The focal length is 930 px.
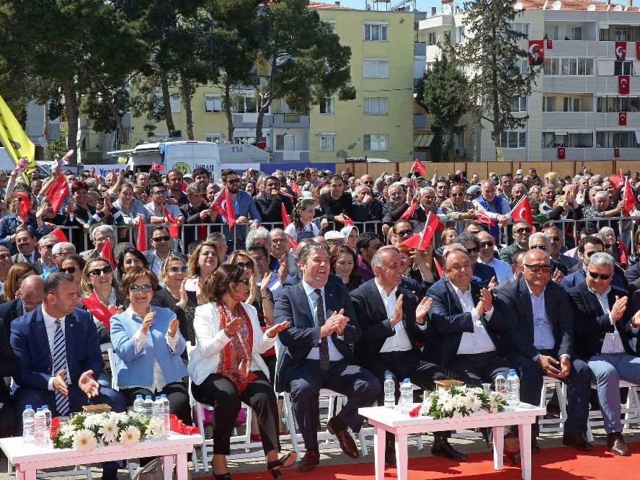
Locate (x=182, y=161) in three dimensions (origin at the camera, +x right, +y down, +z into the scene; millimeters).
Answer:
(-3971, -2283, 26844)

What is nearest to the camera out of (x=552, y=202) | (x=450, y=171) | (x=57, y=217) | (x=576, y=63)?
(x=57, y=217)

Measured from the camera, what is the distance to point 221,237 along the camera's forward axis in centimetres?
969

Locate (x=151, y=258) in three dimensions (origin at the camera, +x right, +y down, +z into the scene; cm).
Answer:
(-184, 20, 1017)

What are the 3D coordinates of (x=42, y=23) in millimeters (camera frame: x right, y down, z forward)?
(-11108, -8660, 37150)

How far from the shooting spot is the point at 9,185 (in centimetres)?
1447

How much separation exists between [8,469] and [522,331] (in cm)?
454

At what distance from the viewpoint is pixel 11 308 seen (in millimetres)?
7704

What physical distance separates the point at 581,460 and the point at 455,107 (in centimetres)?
5068

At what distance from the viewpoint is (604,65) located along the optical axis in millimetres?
63475

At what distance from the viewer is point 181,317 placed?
8174 millimetres

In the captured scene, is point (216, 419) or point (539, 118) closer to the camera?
point (216, 419)

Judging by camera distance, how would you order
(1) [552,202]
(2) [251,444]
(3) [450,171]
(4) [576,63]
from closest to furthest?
(2) [251,444] < (1) [552,202] < (3) [450,171] < (4) [576,63]

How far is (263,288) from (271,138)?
54.9 m

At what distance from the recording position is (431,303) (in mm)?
8094

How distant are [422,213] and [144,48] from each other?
102 ft

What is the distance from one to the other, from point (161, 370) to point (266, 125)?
2240 inches

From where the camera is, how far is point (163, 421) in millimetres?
6497

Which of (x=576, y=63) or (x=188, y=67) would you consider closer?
(x=188, y=67)

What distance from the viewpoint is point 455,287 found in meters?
8.42

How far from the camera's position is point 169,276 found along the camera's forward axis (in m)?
8.58

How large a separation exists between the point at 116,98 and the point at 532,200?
38157mm

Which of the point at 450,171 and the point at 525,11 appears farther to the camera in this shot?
the point at 525,11
